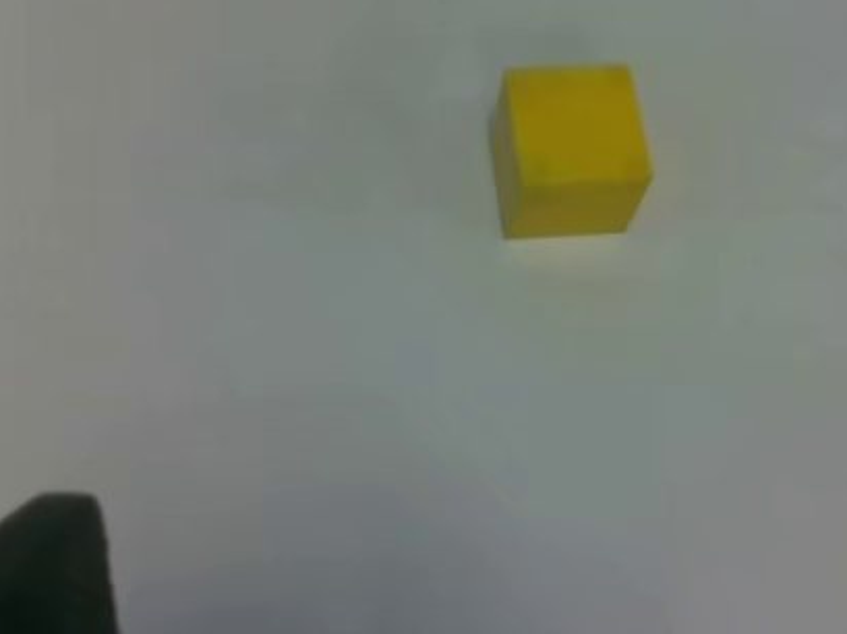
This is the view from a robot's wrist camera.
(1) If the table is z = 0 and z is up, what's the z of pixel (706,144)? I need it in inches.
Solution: 0.0 inches
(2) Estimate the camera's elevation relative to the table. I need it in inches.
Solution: 13.2 inches
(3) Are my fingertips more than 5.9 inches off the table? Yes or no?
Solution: Yes
